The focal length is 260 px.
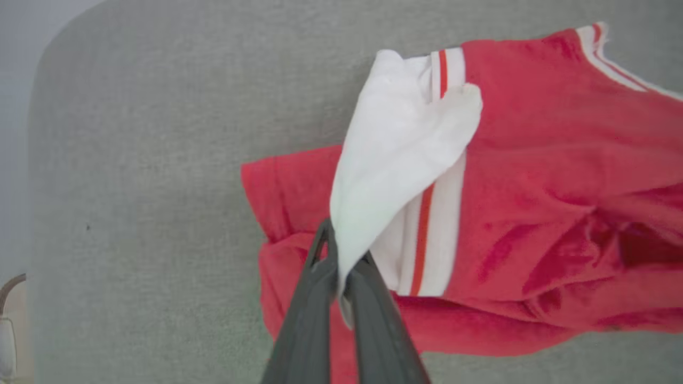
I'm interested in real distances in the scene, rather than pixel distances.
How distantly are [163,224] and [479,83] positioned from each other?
233 millimetres

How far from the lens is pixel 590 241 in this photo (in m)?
0.134

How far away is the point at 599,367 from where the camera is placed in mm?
137

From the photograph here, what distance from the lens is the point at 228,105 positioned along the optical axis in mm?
200

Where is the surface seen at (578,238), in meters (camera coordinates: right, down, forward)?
(0.126, 0.029, 0.134)

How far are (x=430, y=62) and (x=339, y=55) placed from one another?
0.233ft

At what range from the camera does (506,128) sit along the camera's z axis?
0.473 feet

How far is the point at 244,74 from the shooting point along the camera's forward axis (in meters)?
0.202

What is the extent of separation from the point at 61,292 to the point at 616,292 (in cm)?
38.7

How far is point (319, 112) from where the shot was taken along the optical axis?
7.36 inches

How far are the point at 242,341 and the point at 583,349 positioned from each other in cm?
20.4

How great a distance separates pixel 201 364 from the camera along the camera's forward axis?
6.66 inches

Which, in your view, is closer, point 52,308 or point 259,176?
point 259,176

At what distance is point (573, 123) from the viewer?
13.9cm

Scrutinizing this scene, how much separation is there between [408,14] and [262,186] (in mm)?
161

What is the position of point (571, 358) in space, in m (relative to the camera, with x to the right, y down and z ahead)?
(0.133, 0.100, 0.141)

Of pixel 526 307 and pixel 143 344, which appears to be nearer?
pixel 526 307

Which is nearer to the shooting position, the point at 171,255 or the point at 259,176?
the point at 259,176

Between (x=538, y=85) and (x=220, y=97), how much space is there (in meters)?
0.214

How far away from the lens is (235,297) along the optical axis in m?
0.172

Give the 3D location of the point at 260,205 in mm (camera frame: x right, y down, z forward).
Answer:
(-45, 12, 150)
